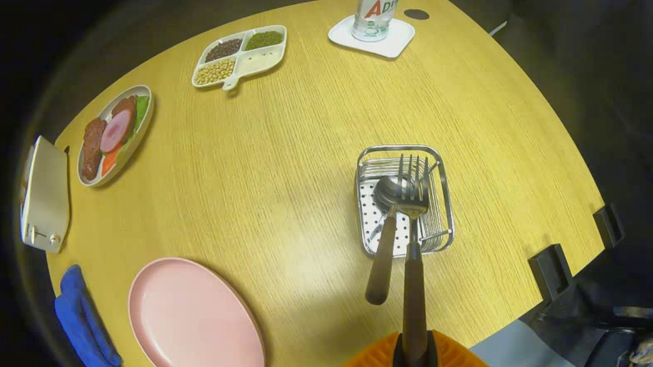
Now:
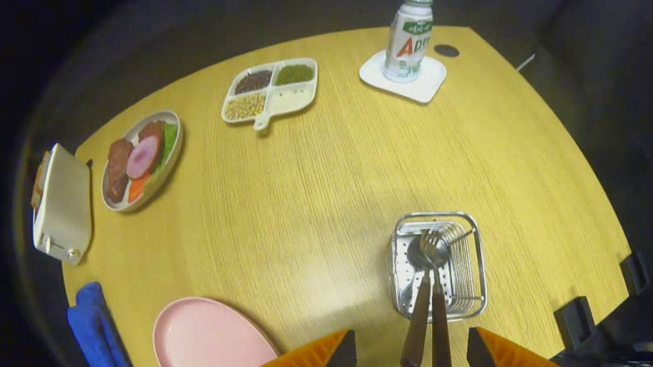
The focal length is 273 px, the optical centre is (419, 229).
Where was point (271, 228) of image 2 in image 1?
[239, 181]
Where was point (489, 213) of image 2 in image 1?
[457, 158]
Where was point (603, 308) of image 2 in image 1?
[579, 258]
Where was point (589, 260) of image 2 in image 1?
[561, 208]
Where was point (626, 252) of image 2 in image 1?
[599, 203]
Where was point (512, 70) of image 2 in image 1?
[484, 34]
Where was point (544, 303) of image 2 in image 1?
[517, 249]
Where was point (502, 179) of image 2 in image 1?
[470, 128]
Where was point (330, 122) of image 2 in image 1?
[298, 79]
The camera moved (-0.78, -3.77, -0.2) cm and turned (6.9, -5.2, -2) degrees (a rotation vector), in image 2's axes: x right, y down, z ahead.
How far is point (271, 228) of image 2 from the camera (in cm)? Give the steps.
Match in image 1: (239, 181)
Lens distortion: too large to triangulate
Depth by eye: about 29.3 cm
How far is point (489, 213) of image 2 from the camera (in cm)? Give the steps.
Match in image 1: (457, 158)
Lens distortion: too large to triangulate
Depth by eye: about 35.8 cm
